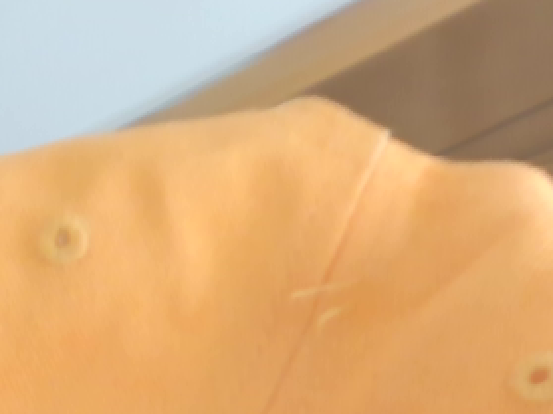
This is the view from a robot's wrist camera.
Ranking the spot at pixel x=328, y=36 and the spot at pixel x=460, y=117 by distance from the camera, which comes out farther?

spot at pixel x=460, y=117

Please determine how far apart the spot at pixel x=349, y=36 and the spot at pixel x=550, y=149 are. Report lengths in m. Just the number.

0.7

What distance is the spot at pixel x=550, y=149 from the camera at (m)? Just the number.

1.4

